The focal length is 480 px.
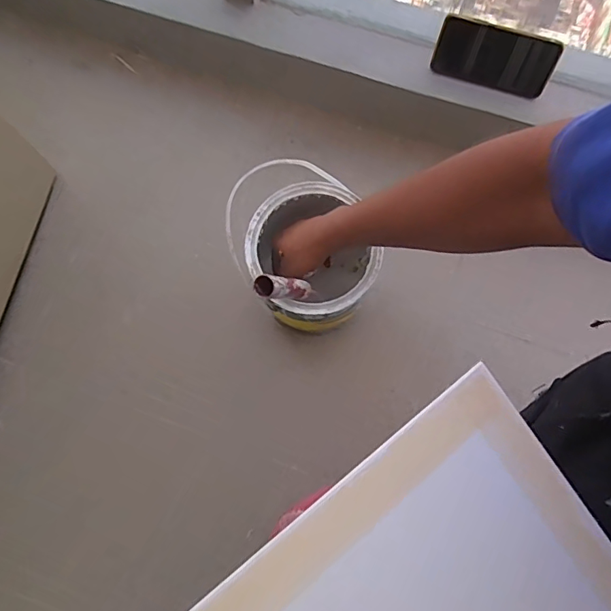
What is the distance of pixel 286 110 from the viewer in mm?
804

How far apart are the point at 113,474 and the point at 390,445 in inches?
23.51

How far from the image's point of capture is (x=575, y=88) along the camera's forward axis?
2.306 feet

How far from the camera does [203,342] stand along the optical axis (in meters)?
0.749

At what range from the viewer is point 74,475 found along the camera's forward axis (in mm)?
705

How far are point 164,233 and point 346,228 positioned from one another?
1.209 feet

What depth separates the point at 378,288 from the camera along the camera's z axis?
774 millimetres

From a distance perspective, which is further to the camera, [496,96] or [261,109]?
[261,109]

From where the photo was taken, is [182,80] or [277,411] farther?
[182,80]

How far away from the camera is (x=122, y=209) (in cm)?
76.4

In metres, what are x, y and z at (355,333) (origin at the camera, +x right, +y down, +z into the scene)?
(0.080, 0.044, 0.763)

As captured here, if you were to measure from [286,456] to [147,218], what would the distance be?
1.411 ft

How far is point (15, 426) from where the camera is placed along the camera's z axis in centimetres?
73.0

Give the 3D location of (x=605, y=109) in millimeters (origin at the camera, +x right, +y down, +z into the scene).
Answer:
(173, -113, 275)

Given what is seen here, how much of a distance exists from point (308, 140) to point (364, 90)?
0.124m

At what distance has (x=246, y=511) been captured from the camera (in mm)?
689

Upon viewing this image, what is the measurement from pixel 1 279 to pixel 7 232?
0.258 ft

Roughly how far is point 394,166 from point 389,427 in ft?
1.439

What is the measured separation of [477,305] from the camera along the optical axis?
763 mm

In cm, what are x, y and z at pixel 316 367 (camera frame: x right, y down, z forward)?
(1.7, 9.6, 74.6)
